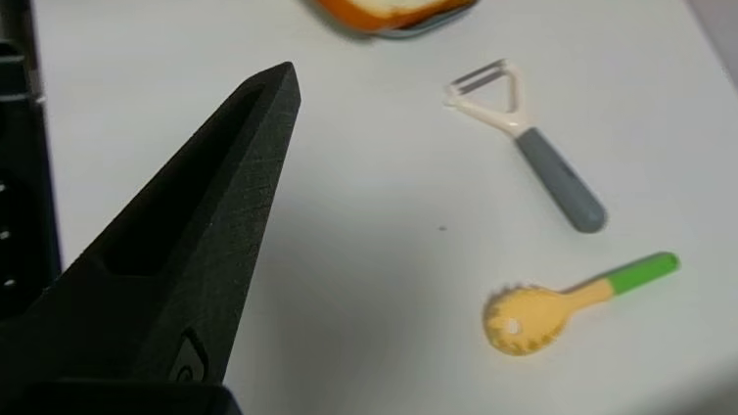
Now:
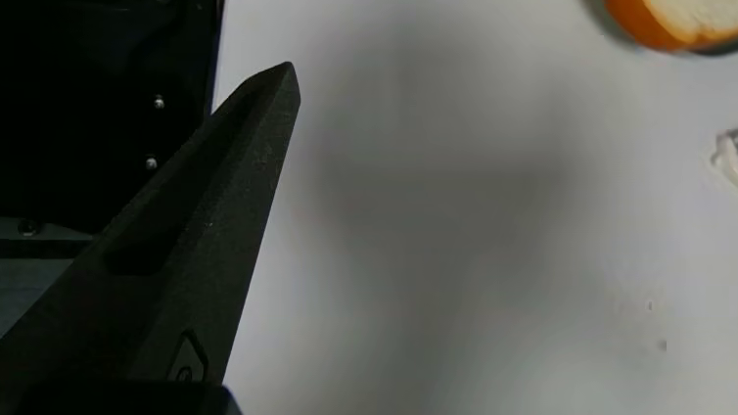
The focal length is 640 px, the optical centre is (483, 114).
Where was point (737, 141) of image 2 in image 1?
[461, 86]
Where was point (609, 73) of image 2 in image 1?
[348, 61]
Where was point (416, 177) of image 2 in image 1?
hidden
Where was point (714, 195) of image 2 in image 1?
[452, 126]
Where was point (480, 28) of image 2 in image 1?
[240, 49]
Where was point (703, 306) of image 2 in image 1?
[466, 201]
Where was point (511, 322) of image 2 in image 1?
[316, 237]
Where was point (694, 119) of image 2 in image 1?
[423, 79]
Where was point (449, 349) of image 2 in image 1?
[272, 262]
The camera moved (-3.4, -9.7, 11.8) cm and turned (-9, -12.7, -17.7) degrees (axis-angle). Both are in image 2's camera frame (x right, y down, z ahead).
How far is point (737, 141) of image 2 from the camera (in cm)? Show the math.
Same point in image 1: (461, 86)
Lens distortion: small
Without the rotation = (461, 86) rotated by (9, 12.7, 17.7) degrees = (629, 0)
Shift in y = 0 - 141 = -141 px
Pixels from centre = 0 - 114 = -114 px
Depth = (focal length × move down - pixels from centre × move ahead) / shift = (640 × (-9.7) - (-114) × 11.8) / (-141) = (-6208 - (-1345.2)) / (-141) = -4862.8 / (-141) = 34.5 cm
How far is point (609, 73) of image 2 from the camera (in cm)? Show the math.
Same point in image 1: (348, 61)
Lens distortion: small
Without the rotation = (348, 61) rotated by (9, 12.7, 17.7) degrees = (526, -57)
Shift in y = -57 - 73 = -130 px
Pixels from centre = -57 - 114 = -171 px
Depth = (focal length × move down - pixels from centre × move ahead) / shift = (640 × (-9.7) - (-171) × 11.8) / (-130) = (-6208 - (-2017.8)) / (-130) = -4190.2 / (-130) = 32.2 cm
